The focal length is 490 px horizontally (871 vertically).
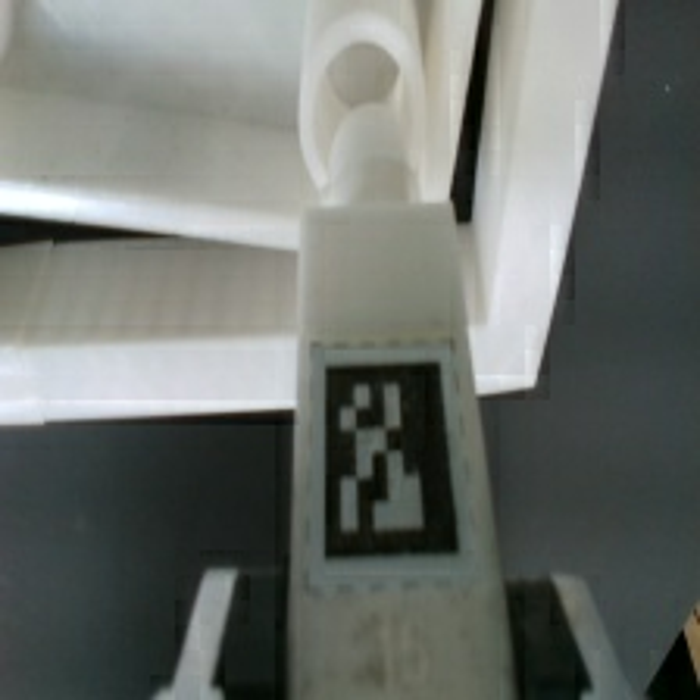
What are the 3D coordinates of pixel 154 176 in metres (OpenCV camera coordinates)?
(-0.061, -0.029, 0.150)

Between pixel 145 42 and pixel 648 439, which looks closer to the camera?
pixel 145 42

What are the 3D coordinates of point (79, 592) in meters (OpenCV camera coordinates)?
(-0.154, 0.078, 0.277)

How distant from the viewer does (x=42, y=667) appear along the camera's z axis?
31.1 centimetres

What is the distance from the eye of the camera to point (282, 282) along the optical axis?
0.170 metres

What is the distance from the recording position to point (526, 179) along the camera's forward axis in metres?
0.137

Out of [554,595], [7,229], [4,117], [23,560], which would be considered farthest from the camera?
[23,560]

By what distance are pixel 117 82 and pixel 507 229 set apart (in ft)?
0.397

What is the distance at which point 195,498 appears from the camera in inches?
9.60

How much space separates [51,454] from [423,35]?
0.197 meters

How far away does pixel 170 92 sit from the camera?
154 millimetres

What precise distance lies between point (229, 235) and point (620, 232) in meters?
0.140

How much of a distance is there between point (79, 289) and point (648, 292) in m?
0.212

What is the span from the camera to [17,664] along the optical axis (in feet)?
1.019

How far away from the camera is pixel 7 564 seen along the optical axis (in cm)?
26.5

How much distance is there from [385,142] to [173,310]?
9.3 centimetres

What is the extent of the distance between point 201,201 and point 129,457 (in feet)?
0.374

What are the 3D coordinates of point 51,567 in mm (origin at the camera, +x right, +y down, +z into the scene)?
(-164, 67, 267)

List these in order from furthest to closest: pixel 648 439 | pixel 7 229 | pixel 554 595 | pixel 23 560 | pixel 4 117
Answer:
pixel 23 560 > pixel 648 439 > pixel 7 229 > pixel 4 117 > pixel 554 595

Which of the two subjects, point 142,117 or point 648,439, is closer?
point 142,117

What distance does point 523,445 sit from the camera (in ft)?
0.760

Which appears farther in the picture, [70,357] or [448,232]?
[70,357]

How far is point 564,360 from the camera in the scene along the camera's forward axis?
210mm
